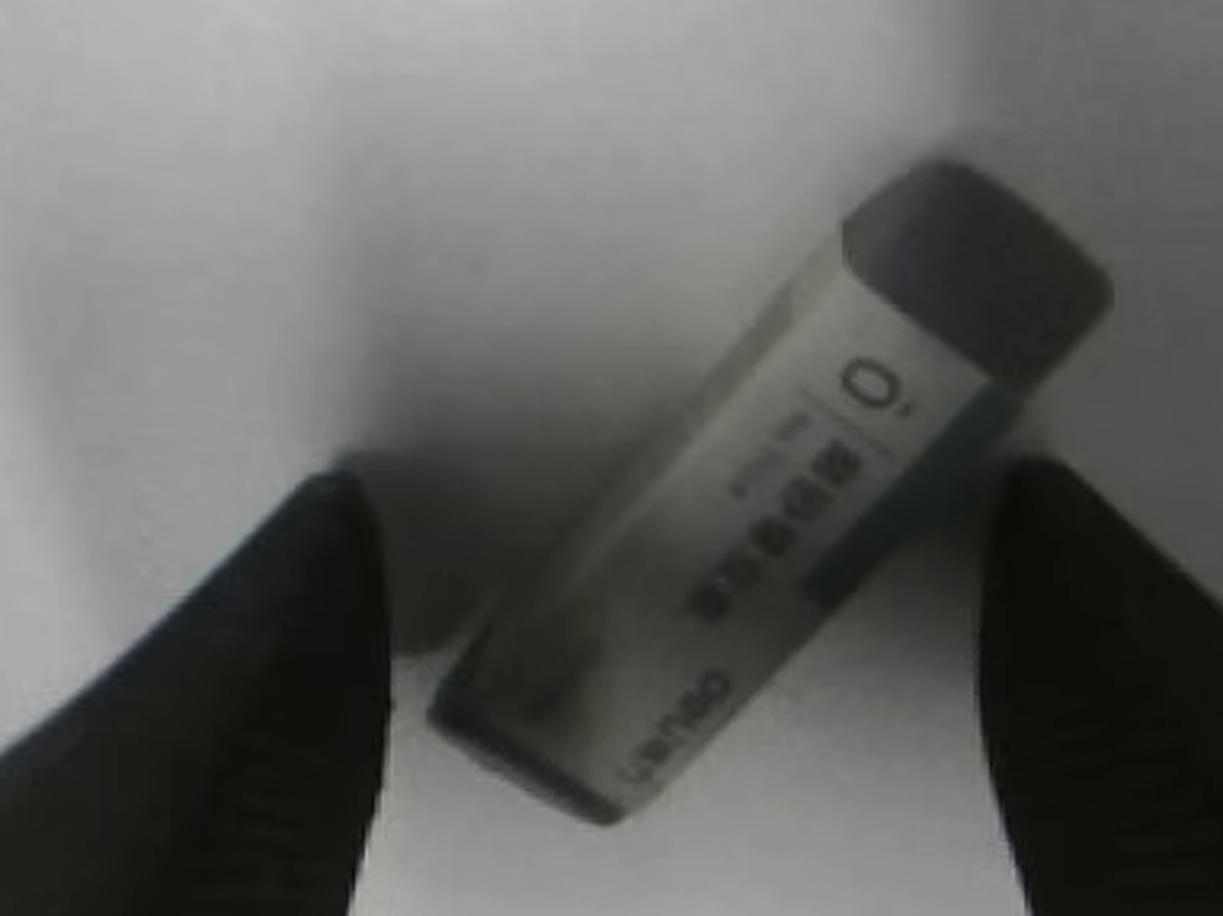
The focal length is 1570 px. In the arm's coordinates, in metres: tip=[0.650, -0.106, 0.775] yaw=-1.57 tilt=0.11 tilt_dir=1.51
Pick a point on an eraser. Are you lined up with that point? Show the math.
Eraser: pixel (779, 530)
Where the gripper would land: (695, 597)
Offset right in the picture ≈ 0.006 m
Offset up in the picture ≈ 0.009 m
Picture right, in the arm's axes = (cos(yaw), sin(yaw)) = (cos(-1.57), sin(-1.57)) = (0.001, -1.000)
Picture up, in the arm's axes = (-sin(yaw), cos(yaw)) = (1.000, 0.001)
Move = offset right × picture right + offset up × picture up = 0.006 × (0.001, -1.000) + 0.009 × (1.000, 0.001) = (0.009, -0.006) m
New position = tip + move = (0.650, -0.106) + (0.009, -0.006) = (0.659, -0.112) m
Distance to move = √(0.009² + (-0.006)²) = 0.011 m
Lined up (within 0.02 m)? 0.011 < 0.02, so yes
